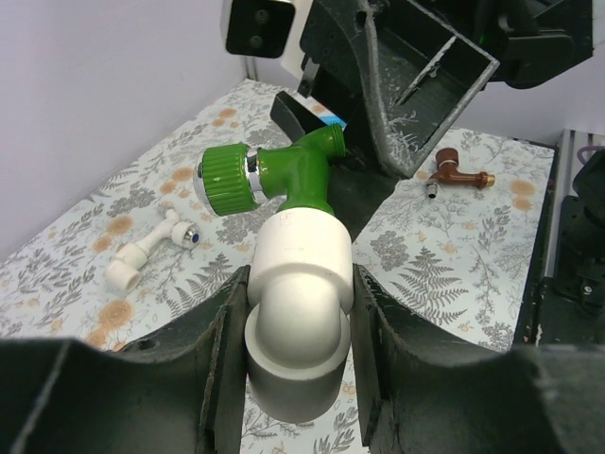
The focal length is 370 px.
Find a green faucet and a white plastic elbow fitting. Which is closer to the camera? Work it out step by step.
Green faucet: pixel (236, 177), depth ≈ 18.7 cm
White plastic elbow fitting: pixel (297, 335), depth ≈ 10.5 cm
Compare the depths: 10.5 < 18.7
Closer: white plastic elbow fitting
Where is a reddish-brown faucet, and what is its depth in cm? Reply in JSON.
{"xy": [446, 175], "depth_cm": 61.2}
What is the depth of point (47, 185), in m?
0.60
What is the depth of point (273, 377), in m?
0.11
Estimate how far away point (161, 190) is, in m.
0.66
